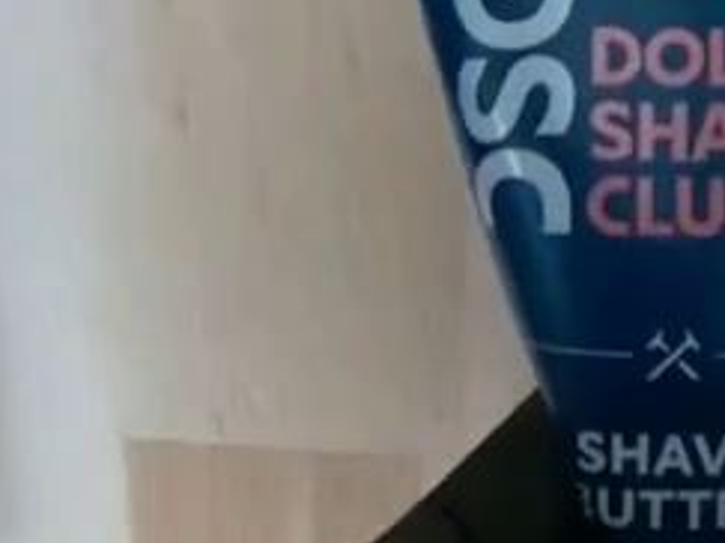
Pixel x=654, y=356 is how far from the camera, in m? 0.068m from the camera.
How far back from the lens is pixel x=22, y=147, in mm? I'd estimate 114mm.
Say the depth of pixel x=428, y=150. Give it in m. That's 0.102m.
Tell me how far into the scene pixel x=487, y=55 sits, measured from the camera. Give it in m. 0.066m, roughly.
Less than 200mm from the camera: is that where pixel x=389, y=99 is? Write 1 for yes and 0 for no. 1
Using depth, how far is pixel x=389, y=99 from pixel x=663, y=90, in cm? They're about 4.3cm apart.
